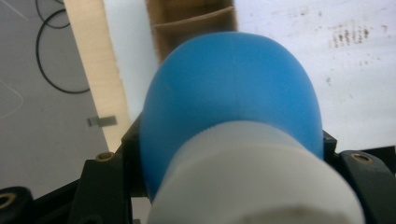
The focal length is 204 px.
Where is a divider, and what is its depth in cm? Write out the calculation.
Pixel: (190, 23)
Opposite edges: (151, 31), (234, 15)
Size in pixels = √((234 − 151)² + (31 − 15)²) = 85 px
Real size ≈ 9.9 cm
Depth = focal length × real size / size in pixels = 204 × 9.9 / 85 = 23.8 cm
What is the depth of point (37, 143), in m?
1.217
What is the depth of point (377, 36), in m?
0.379
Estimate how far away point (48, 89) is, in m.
1.135
